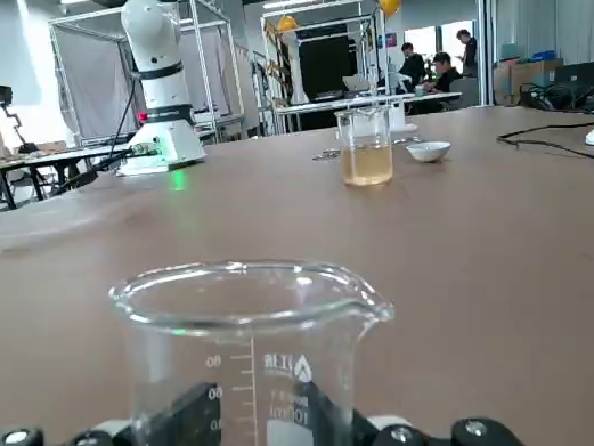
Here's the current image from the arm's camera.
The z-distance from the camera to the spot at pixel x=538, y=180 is five hundred ten millimetres.
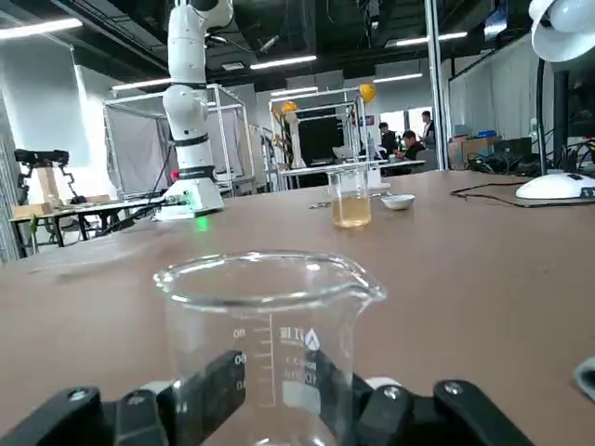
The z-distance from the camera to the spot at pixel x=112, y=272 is five hundred seventeen millimetres.
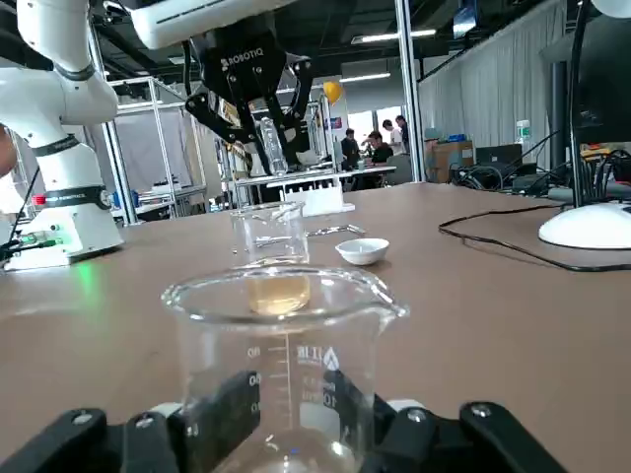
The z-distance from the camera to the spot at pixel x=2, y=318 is four hundred sixty-nine millimetres.
